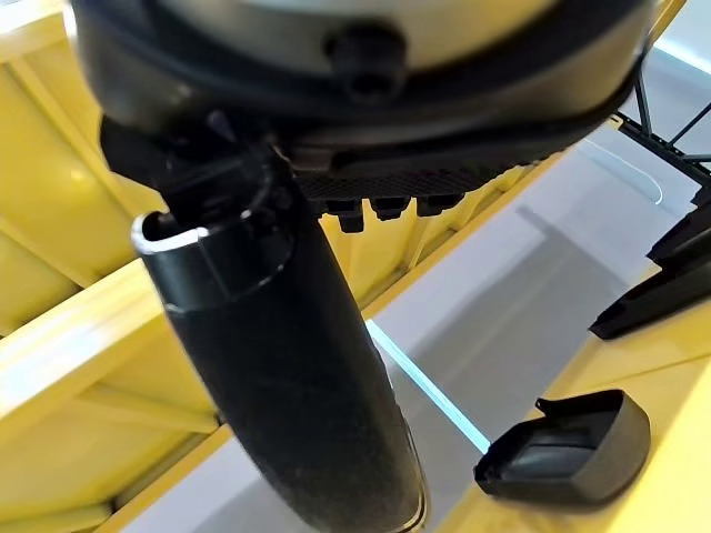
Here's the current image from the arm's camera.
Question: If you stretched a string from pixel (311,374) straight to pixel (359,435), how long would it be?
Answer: about 2.1 centimeters

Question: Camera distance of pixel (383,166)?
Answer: about 6.4 centimeters

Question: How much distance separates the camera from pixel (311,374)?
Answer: about 6.5 centimeters

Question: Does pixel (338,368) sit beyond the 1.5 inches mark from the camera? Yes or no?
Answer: yes

